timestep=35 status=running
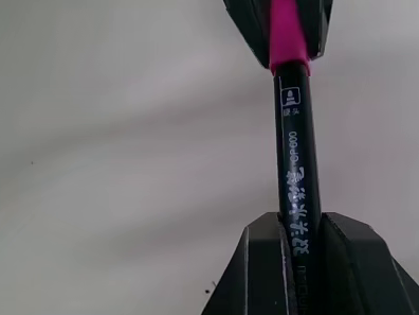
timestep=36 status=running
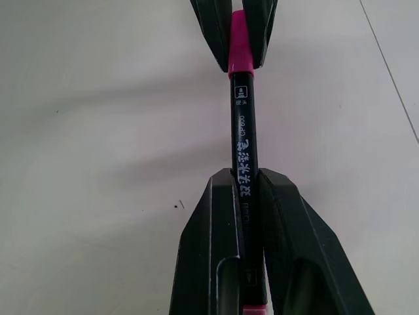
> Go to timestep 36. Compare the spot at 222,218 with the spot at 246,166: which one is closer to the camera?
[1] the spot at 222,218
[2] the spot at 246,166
[1]
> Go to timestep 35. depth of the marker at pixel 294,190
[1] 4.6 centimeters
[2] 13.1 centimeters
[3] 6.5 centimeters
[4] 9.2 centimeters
[4]
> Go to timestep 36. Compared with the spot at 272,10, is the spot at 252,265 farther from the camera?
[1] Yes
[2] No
[2]
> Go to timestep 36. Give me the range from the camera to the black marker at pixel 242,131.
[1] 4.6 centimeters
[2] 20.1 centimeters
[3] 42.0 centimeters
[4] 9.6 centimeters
[4]
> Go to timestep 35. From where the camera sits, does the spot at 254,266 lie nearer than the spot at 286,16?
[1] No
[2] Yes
[2]
